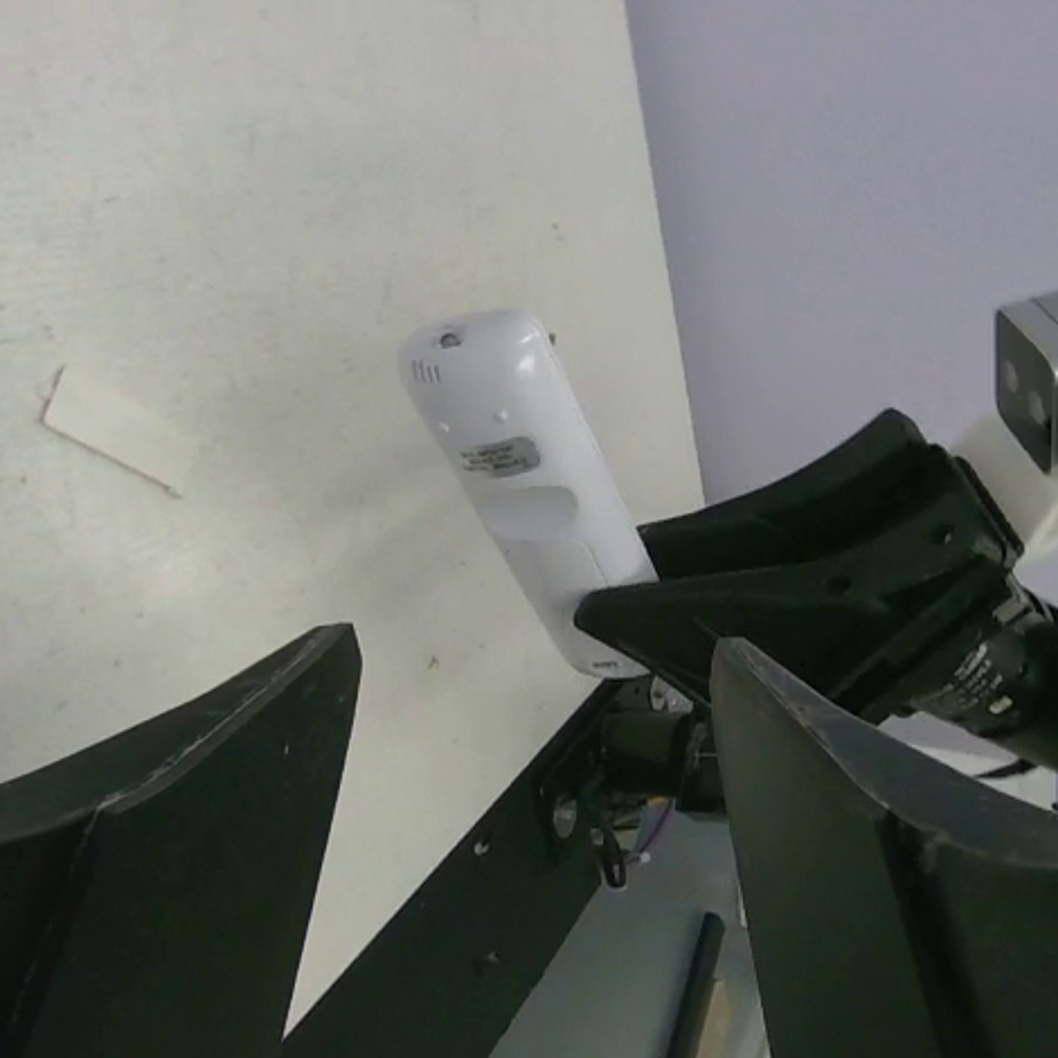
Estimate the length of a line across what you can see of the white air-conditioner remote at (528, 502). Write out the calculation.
True size: about 4.1 cm
Edge pixels: (485, 525), (606, 464)
Size in the image = sqrt((606 - 485)^2 + (525 - 464)^2) = 136 px
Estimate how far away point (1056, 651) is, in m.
0.29
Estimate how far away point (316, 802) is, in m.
0.13
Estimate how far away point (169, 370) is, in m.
0.35
